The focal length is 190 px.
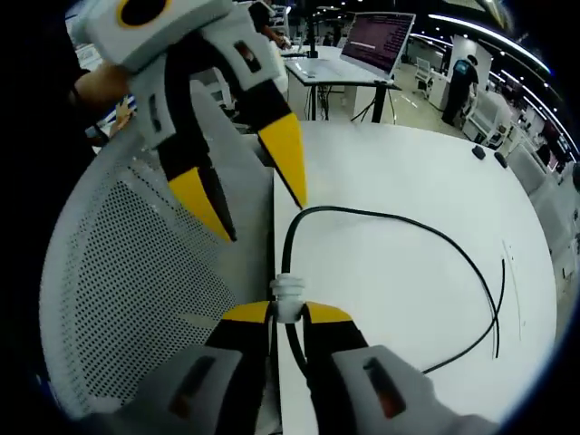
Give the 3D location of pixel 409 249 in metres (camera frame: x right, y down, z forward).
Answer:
(0.195, 0.049, 0.269)

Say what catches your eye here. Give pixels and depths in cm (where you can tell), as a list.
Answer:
- white cable gland [289, 292]
- white tabletop [391, 162]: 38.6 cm
- black cable [408, 221]

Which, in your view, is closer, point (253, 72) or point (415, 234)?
point (253, 72)

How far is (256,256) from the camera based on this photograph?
280mm

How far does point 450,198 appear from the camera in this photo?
1.066 ft

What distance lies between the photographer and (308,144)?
42.6 cm

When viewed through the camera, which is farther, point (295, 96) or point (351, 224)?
point (295, 96)

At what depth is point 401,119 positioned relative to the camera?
6.565 feet

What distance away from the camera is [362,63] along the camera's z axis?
0.434m

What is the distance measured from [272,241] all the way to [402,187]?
0.929ft

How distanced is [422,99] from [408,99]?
0.652m

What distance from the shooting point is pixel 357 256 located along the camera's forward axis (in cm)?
27.0

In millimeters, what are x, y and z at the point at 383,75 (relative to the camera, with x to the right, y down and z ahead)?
(256, -396, 367)

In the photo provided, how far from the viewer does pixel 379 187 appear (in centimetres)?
34.5

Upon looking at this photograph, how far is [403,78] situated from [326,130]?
5491 millimetres

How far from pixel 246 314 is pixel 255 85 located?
0.366ft

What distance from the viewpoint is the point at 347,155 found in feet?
1.312

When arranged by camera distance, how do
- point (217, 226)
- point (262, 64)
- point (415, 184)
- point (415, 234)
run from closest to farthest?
point (262, 64) < point (217, 226) < point (415, 234) < point (415, 184)
